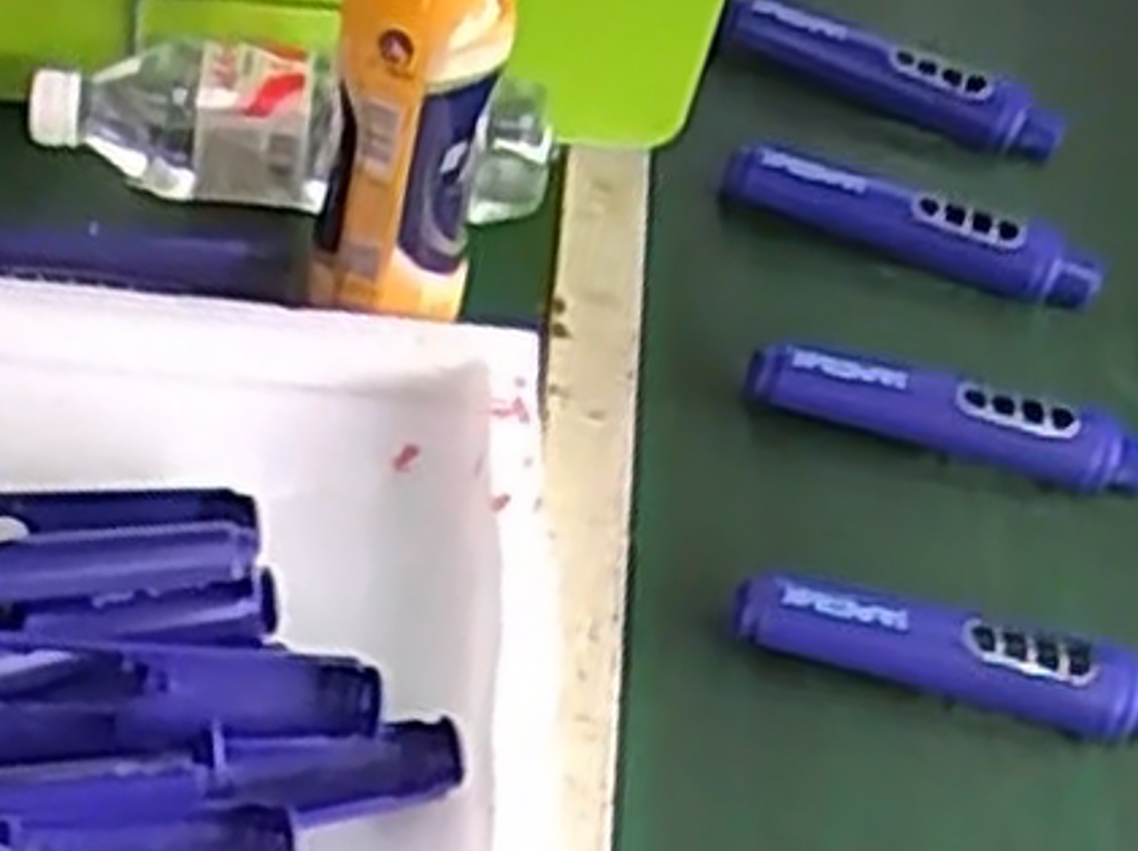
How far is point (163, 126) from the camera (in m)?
0.844
